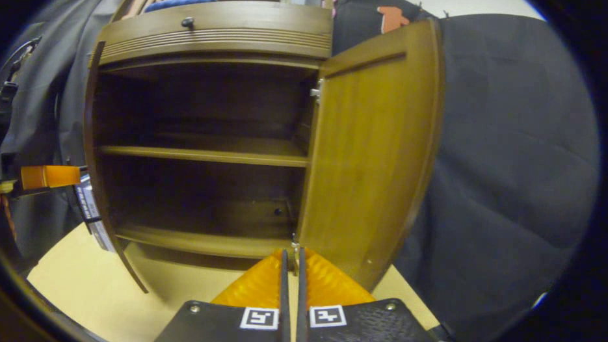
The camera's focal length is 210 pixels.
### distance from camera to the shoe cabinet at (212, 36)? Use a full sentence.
The camera depth at the shoe cabinet at (212, 36) is 26.7 cm.

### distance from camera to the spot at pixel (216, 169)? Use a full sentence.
The camera depth at the spot at pixel (216, 169) is 69.6 cm.

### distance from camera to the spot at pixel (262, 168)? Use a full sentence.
The camera depth at the spot at pixel (262, 168) is 73.1 cm.

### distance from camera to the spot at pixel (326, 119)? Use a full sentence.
The camera depth at the spot at pixel (326, 119) is 33.7 cm.

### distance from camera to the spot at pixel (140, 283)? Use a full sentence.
The camera depth at the spot at pixel (140, 283) is 31.5 cm.

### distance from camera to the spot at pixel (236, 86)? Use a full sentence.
The camera depth at the spot at pixel (236, 86) is 53.9 cm.

